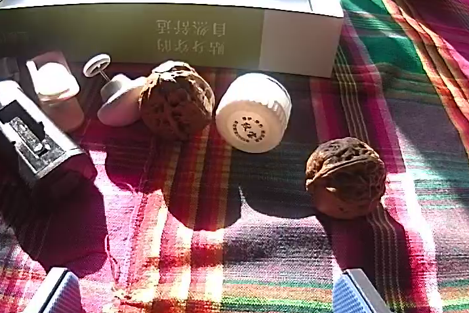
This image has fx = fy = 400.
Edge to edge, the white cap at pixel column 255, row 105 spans 2.6 cm.
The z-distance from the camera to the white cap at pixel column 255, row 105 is 14.5 cm.
